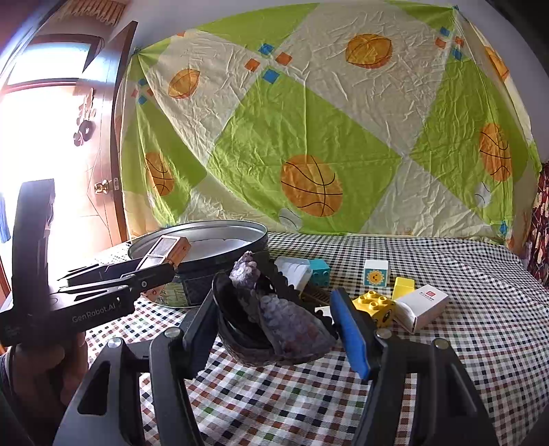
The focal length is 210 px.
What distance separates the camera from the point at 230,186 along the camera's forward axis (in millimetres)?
587

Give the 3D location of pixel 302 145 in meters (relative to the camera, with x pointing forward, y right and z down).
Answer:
(0.478, 0.062, -0.222)

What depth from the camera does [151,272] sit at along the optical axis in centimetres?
15.4

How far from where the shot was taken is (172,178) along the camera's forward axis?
0.629 metres

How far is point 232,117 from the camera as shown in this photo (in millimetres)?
501

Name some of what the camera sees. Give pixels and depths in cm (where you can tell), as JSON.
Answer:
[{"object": "teal brick", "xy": [318, 270], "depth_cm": 30.1}, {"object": "sun-faced cube", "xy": [376, 272], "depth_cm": 28.8}, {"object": "white carton", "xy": [423, 307], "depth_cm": 18.9}, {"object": "checked tablecloth", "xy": [477, 337]}]

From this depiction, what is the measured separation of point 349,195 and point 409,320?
0.360m

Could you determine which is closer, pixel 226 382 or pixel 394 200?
pixel 226 382

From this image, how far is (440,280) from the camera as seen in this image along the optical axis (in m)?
0.278

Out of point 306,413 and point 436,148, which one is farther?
point 436,148

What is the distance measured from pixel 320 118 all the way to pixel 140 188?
0.699 m

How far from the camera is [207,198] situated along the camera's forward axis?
62.6 cm

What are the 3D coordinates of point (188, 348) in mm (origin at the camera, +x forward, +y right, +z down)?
(63, -32, 40)

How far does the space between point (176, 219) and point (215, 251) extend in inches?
11.75

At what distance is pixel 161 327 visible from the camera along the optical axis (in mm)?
218

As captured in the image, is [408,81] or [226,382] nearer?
[226,382]

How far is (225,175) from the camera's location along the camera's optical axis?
0.576 metres

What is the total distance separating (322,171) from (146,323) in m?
0.473
